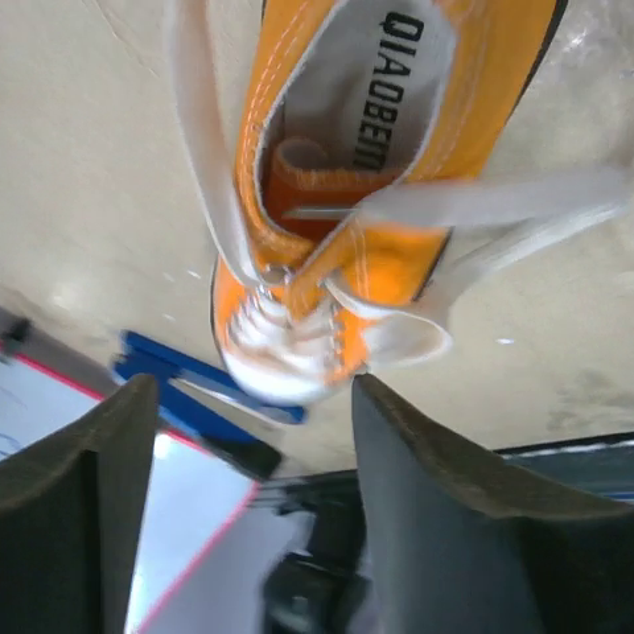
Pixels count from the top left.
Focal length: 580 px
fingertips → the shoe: 10 cm
